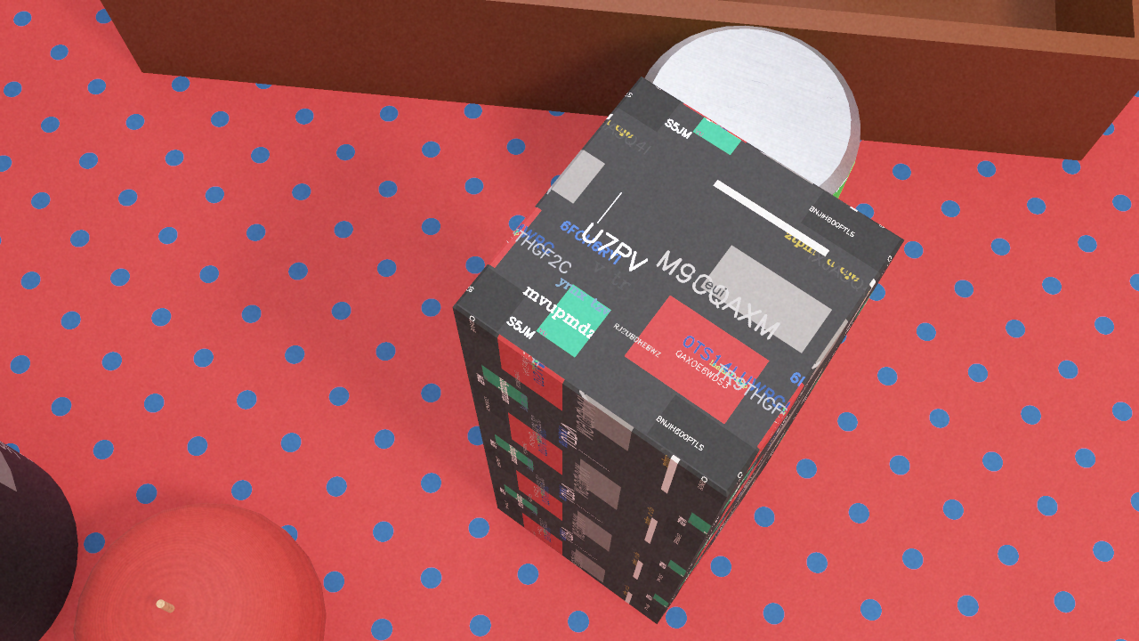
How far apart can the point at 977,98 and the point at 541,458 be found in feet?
0.826

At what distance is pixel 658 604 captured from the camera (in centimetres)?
41.4

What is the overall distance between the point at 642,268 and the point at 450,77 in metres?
0.259

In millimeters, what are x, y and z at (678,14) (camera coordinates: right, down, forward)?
(40, -112, 456)

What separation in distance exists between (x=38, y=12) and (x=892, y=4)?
37.4 cm

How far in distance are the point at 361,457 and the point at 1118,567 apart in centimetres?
28.5

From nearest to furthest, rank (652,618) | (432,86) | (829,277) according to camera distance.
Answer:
(829,277) → (652,618) → (432,86)

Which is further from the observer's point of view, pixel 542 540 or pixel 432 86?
pixel 432 86

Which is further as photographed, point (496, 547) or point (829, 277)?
point (496, 547)

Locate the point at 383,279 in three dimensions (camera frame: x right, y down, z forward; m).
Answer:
(-0.075, -0.017, 0.499)

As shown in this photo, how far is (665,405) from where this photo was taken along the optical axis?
265mm

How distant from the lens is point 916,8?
1.781 ft

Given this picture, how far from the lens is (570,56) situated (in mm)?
486

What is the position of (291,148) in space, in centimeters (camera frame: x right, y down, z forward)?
(-11.7, -7.2, 52.0)

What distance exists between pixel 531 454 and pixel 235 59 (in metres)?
0.256

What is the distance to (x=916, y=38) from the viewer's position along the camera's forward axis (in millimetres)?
453

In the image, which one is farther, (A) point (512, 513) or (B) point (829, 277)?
(A) point (512, 513)

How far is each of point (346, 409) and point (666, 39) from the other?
18.7cm

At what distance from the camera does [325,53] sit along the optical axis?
50.3 centimetres

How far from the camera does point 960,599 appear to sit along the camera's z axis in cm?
45.4

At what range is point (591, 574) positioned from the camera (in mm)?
452

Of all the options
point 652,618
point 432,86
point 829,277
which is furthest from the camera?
point 432,86

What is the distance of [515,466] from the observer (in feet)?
1.233
